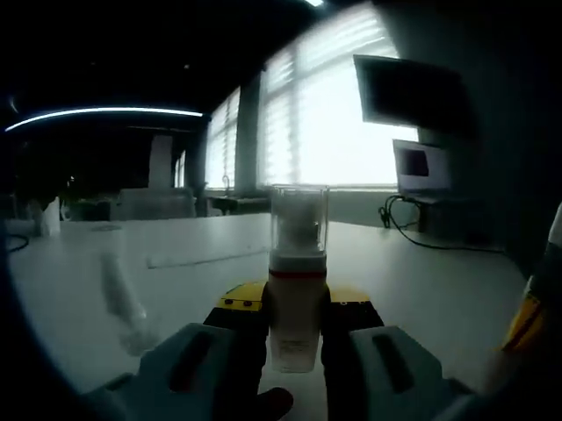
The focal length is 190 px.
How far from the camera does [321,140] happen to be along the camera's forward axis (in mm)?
1473

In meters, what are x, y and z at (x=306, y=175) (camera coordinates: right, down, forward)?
(0.182, -0.249, 1.622)

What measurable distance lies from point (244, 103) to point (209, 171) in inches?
66.23

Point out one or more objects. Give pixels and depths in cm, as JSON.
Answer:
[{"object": "dark monitor", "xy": [409, 92], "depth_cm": 56.4}]

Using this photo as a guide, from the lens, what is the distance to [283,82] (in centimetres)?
184.8

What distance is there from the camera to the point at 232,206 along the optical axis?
1.727 m

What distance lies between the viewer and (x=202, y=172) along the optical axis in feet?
12.547

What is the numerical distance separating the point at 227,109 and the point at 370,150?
2936mm

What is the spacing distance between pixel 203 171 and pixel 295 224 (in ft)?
13.881

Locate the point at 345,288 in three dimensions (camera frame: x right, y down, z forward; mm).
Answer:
(34, 48, 94)

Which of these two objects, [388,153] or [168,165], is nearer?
[388,153]

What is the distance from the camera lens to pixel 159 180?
4.045m

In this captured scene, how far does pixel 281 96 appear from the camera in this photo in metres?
1.869

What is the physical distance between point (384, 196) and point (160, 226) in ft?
3.950

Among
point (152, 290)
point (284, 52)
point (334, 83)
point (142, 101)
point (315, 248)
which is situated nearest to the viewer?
point (315, 248)

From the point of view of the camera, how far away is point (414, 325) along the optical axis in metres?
0.130

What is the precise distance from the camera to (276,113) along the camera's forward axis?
6.382 ft

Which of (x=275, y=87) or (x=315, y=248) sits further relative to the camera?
(x=275, y=87)
